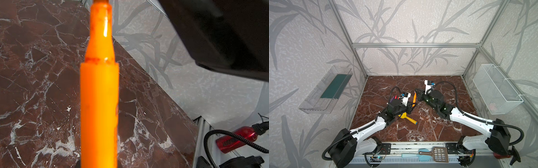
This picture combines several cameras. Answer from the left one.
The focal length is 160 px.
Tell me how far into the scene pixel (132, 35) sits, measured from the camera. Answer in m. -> 0.74 metres
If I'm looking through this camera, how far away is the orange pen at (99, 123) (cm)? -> 6 centimetres
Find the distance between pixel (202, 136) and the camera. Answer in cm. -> 64 centimetres
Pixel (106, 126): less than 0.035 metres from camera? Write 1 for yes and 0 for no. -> 0
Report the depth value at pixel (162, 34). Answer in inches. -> 27 inches
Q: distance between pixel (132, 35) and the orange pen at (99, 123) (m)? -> 0.72 metres
